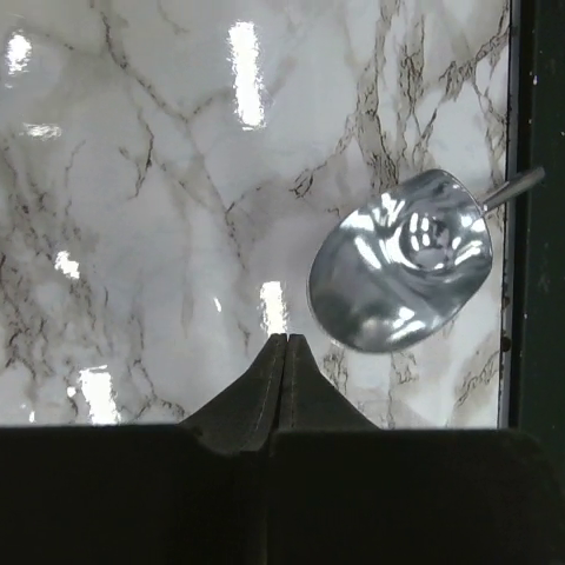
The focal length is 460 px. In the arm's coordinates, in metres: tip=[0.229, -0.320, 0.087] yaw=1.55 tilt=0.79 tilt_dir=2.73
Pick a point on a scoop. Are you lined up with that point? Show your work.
Scoop: at (398, 267)
Where the gripper would land if it went straight down: (241, 307)
Offset right in the picture ≈ 0.071 m
Offset up in the picture ≈ 0.017 m
Picture right, in the arm's axes = (cos(yaw), sin(yaw)) = (cos(1.55), sin(1.55)) = (0.021, 1.000)
Picture up, in the arm's axes = (-sin(yaw), cos(yaw)) = (-1.000, 0.021)
Move = offset right × picture right + offset up × picture up = 0.071 × (0.021, 1.000) + 0.017 × (-1.000, 0.021) = (-0.016, 0.071) m
New position = tip + move = (0.229, -0.320) + (-0.016, 0.071) = (0.213, -0.249) m
Length of the move = √((-0.016)² + 0.071²) = 0.073 m
Lined up (within 0.02 m)? 0.073 ≥ 0.02, so no
